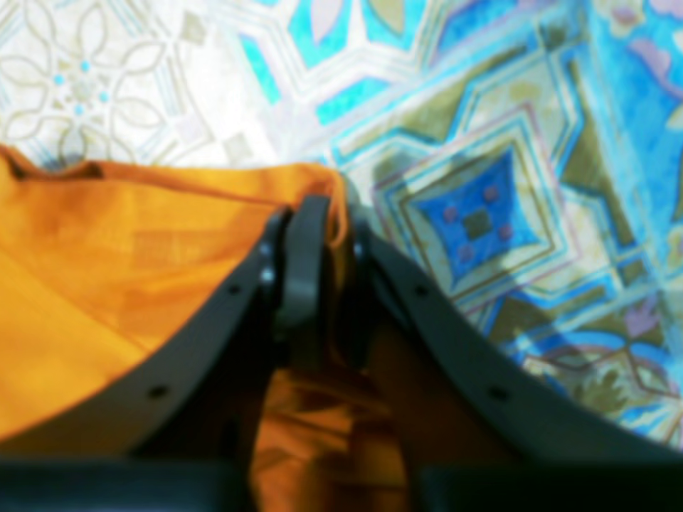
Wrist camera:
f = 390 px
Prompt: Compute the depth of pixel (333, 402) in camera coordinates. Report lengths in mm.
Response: The camera is 119 millimetres from pixel (333, 402).

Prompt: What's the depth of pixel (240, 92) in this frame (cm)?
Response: 10.9 centimetres.

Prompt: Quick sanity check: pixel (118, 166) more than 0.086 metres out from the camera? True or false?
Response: true

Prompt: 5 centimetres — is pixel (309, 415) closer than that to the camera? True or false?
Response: false

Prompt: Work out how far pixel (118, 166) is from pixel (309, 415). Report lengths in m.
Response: Looks like 0.095 metres.

